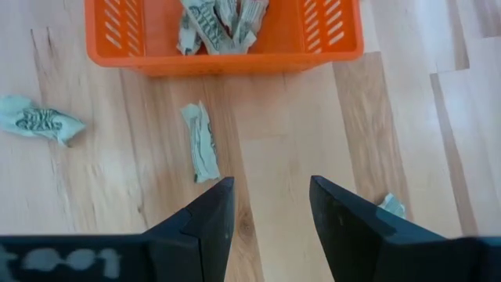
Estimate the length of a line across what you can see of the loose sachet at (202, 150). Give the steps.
True size ≈ 5.5 cm
Endpoints: (192, 103), (208, 179)
Size in the image = √((208 − 192)² + (179 − 103)²) = 78 px
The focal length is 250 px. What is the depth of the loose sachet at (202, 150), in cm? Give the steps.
Distance from the camera = focal length × true size ÷ size in the image = 250 × 5.5 ÷ 78 = 17.6 cm
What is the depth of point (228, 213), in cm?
8.6
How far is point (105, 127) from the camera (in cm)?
18.0
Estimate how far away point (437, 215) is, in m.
0.22
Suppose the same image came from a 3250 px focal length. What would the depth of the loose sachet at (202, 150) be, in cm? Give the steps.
Distance from the camera = focal length × true size ÷ size in the image = 3250 × 5.5 ÷ 78 = 229.2 cm
